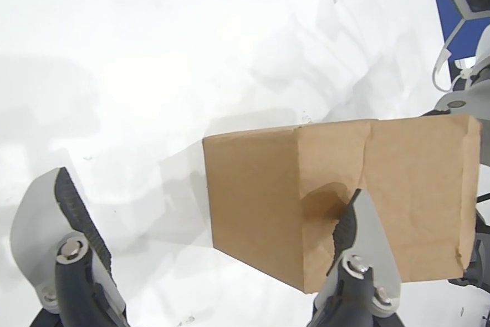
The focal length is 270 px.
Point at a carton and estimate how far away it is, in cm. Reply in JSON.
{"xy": [383, 192], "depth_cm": 11.9}
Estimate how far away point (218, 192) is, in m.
0.176
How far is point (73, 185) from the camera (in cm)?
10.2
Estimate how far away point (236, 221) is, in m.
0.162
